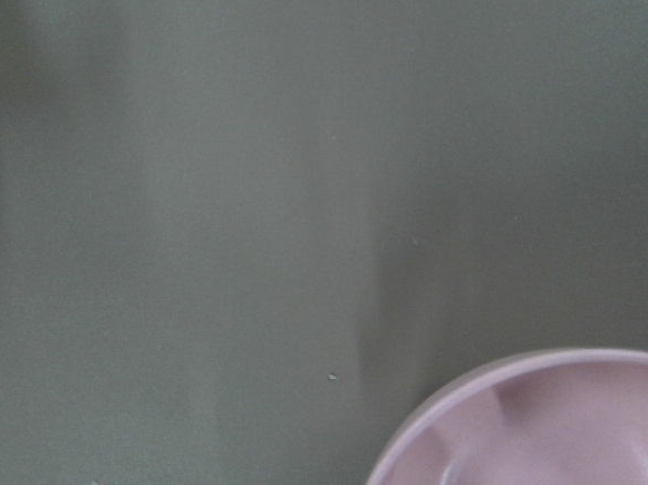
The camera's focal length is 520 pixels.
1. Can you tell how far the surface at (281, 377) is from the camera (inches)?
Around 8.6in.
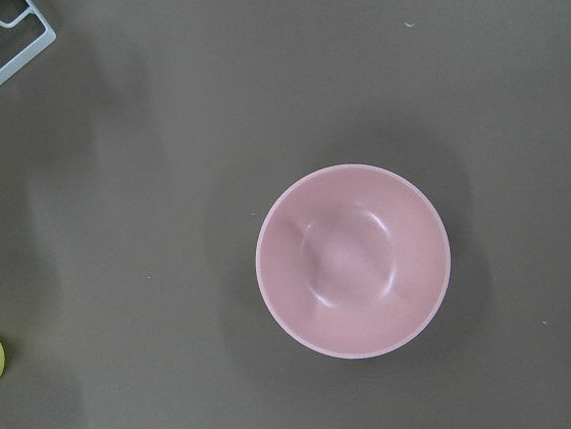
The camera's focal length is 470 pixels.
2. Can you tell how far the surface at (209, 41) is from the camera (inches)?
Around 15.8in.
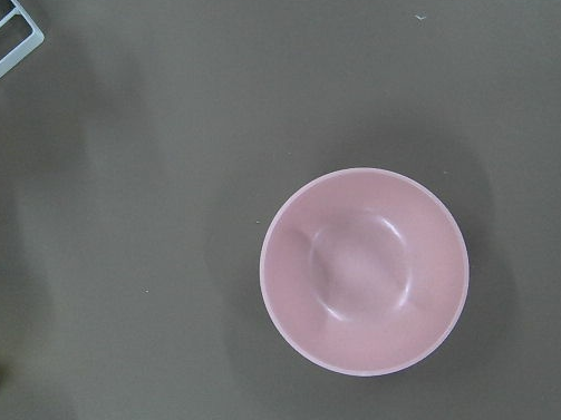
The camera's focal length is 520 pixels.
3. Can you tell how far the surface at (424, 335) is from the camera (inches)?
Around 13.4in.
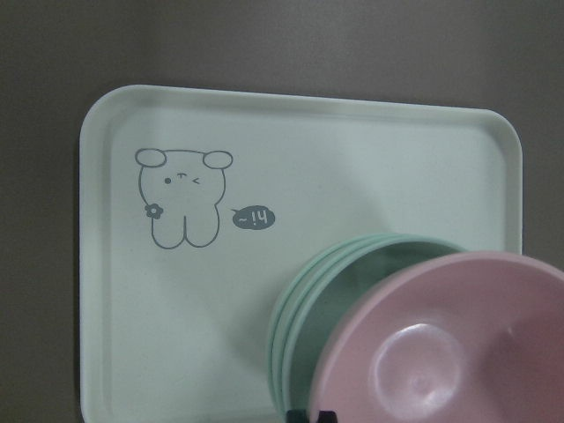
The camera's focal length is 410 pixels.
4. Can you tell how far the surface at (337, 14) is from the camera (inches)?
Around 11.2in.
